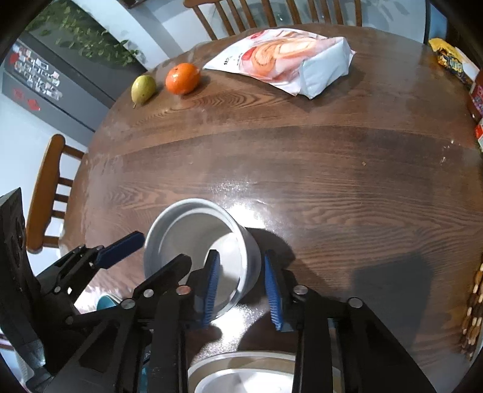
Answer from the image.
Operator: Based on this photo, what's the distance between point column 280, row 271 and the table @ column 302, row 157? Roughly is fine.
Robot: 12 cm
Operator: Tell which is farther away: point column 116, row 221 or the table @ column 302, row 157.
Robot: point column 116, row 221
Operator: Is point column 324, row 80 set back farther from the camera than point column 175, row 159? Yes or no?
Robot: no
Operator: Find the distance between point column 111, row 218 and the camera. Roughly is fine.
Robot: 26 cm
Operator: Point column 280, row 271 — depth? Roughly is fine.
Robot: 10 cm
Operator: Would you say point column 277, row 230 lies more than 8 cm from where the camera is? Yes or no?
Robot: yes
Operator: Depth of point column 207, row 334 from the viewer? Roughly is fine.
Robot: 15 cm
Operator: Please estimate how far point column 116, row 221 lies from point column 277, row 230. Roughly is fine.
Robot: 24 cm
